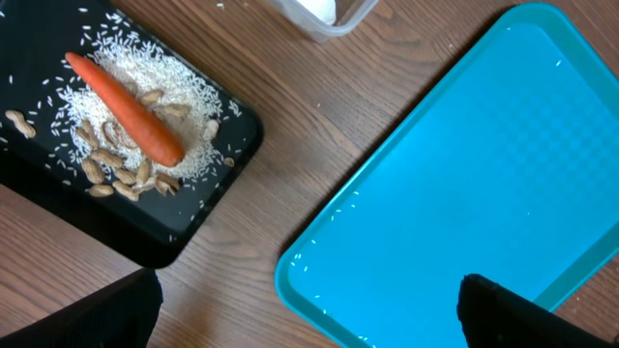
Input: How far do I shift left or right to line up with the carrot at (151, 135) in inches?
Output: Left: 5.6 inches.
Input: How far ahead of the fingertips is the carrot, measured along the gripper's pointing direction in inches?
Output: ~7.6 inches.
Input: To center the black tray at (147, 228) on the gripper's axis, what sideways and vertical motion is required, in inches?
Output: Left: 6.8 inches, down: 4.8 inches.
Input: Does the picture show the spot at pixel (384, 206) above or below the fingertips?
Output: Above.
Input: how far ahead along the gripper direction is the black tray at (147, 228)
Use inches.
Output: ~7.8 inches.
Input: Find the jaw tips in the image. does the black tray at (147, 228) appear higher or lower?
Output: Higher.
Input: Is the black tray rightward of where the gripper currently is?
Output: No.
